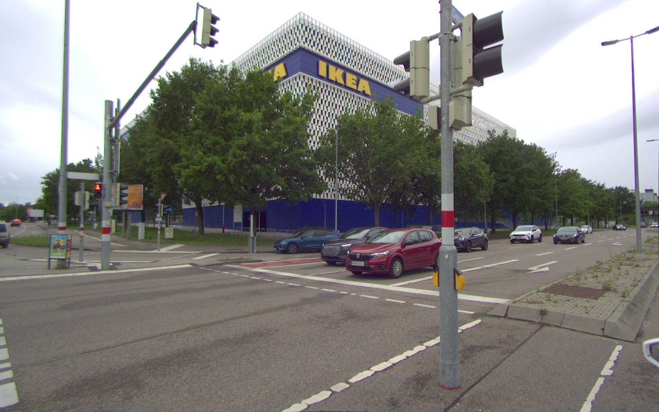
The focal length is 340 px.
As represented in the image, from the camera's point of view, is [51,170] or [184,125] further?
[51,170]

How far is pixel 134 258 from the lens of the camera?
15.7 meters

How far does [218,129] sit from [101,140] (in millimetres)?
16314

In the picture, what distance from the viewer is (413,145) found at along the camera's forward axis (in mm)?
34522

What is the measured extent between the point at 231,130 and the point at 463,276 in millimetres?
24051

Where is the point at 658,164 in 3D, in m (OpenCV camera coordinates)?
(35.73, -4.63, 36.98)

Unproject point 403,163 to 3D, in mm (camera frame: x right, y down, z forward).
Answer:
(6535, -3915, 30984)

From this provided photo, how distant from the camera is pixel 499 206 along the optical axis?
53.2 metres

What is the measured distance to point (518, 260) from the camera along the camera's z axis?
14185 millimetres

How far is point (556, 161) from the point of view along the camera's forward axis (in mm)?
76789

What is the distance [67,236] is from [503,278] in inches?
611

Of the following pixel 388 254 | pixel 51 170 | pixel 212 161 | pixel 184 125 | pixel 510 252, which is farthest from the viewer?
pixel 51 170

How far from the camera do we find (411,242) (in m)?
11.0

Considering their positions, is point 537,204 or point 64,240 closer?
point 64,240

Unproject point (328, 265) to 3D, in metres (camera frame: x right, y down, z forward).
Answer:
(-0.14, 2.18, 13.31)

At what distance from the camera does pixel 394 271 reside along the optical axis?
10.2 meters

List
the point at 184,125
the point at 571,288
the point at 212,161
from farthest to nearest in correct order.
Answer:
1. the point at 184,125
2. the point at 212,161
3. the point at 571,288

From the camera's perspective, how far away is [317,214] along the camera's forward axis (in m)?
47.3

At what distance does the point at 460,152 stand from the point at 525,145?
2035 cm

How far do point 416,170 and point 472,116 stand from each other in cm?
3177

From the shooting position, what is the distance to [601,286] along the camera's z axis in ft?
22.5

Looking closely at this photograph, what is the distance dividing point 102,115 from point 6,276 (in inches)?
239
